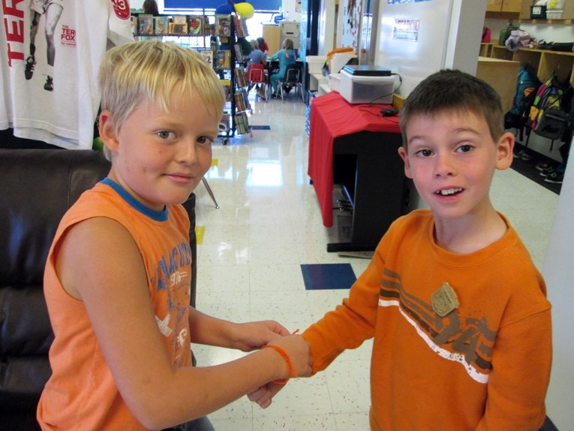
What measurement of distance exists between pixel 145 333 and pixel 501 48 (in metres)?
6.38

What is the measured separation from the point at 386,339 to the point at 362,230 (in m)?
2.05

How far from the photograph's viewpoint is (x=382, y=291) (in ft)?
3.42

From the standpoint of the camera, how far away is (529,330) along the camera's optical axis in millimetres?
775

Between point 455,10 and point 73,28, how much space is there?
1.95 metres

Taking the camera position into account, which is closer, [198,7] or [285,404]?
[285,404]

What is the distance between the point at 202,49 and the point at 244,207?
2.98 metres

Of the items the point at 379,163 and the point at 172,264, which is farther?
the point at 379,163

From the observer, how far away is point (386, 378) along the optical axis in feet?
3.47

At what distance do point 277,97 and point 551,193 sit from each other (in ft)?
23.6

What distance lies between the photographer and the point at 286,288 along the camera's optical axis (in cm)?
261

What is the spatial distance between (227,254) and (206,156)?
2.22 m

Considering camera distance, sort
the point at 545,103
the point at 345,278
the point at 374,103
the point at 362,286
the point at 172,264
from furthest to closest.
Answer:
the point at 545,103, the point at 374,103, the point at 345,278, the point at 362,286, the point at 172,264

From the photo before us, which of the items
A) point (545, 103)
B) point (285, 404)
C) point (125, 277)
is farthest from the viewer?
point (545, 103)

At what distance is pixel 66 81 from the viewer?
1.51 metres

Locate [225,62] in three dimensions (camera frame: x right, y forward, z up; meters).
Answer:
(-0.76, 5.57, 1.90)

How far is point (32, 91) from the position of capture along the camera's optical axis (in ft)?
4.88

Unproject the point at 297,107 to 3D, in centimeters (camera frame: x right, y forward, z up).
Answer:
(21, 914, 219)

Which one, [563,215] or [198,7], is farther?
[198,7]

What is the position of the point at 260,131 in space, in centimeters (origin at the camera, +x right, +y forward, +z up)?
(-40, 684, 128)

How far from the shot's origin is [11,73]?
1.44 m

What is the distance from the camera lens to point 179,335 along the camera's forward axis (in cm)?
96

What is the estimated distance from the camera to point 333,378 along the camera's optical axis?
196 centimetres
